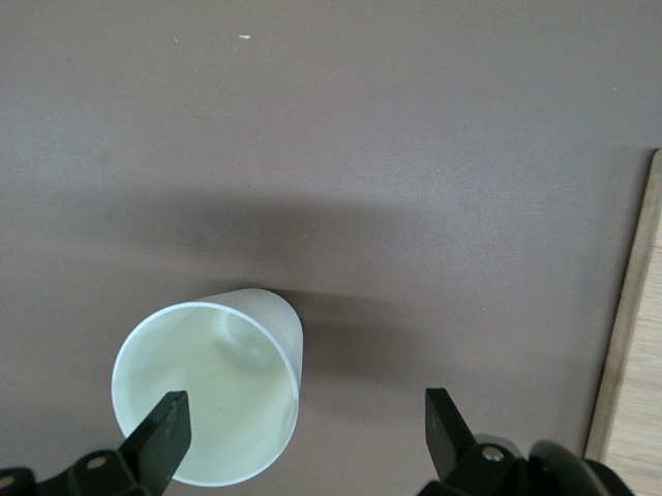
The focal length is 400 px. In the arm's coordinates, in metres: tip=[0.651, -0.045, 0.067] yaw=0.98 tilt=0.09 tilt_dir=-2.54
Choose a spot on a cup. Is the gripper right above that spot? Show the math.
Cup: at (229, 348)
Spot straight below the gripper: (306, 395)
Error right in the image ≈ -0.056 m
Error up in the image ≈ -0.004 m
Image right, in the arm's axes = (cos(yaw), sin(yaw)) = (cos(0.98), sin(0.98)) = (0.557, 0.830)
Image up, in the arm's axes = (-sin(yaw), cos(yaw)) = (-0.830, 0.557)
Move = error right · image right + error up · image up = -0.056 · (0.557, 0.830) + (-0.004) · (-0.830, 0.557) = (-0.028, -0.049) m
Goal = tip + move = (0.651, -0.045) + (-0.028, -0.049) = (0.623, -0.094) m
Length of the move = √((-0.028)² + (-0.049)²) = 0.056 m
Lined up (within 0.02 m)? 0.056 ≥ 0.02, so no
